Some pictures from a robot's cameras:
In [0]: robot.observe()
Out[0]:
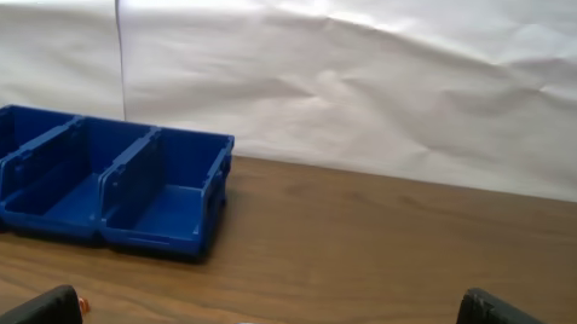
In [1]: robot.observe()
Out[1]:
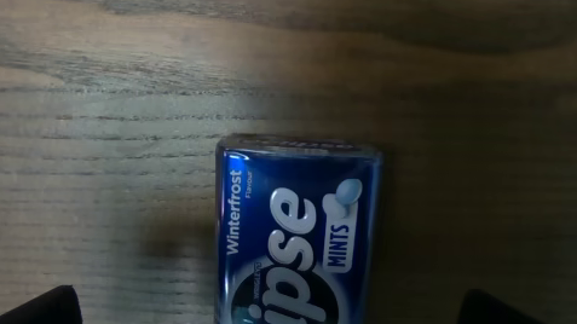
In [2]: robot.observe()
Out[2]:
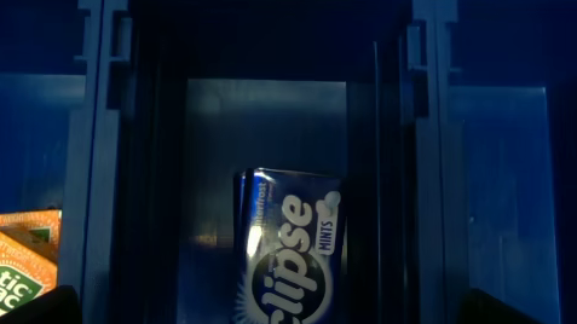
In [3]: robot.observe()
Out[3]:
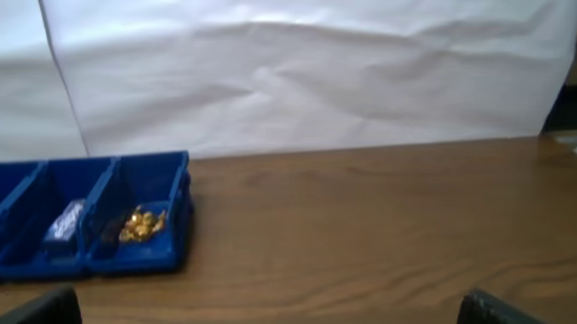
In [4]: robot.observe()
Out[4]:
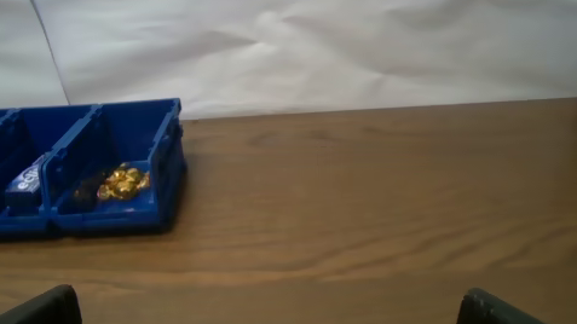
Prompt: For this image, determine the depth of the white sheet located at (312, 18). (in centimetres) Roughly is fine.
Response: around 55 cm

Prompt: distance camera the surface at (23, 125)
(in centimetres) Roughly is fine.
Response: around 46 cm

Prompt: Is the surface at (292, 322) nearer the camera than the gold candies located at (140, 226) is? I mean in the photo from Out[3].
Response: yes

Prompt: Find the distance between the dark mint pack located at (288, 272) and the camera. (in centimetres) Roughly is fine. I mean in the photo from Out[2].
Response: around 14 cm

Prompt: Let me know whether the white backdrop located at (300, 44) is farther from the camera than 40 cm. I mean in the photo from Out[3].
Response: yes

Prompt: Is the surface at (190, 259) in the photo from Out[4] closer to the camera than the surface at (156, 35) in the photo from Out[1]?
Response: no

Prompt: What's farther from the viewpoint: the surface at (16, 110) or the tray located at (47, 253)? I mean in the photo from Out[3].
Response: the surface at (16, 110)

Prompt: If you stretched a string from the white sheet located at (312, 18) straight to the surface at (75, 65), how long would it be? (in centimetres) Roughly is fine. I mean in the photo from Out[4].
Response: around 35 cm

